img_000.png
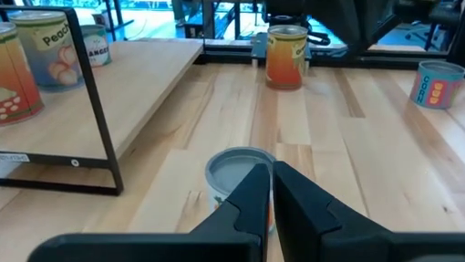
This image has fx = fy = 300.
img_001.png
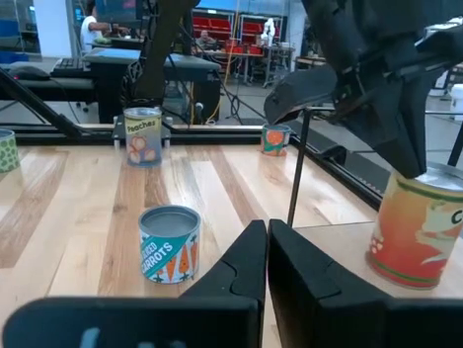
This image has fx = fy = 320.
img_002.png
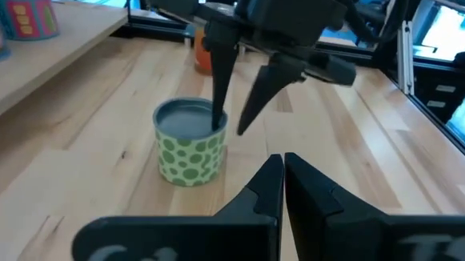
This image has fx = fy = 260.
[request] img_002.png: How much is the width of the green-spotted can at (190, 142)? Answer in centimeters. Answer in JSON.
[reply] {"estimate_cm": 5.9}
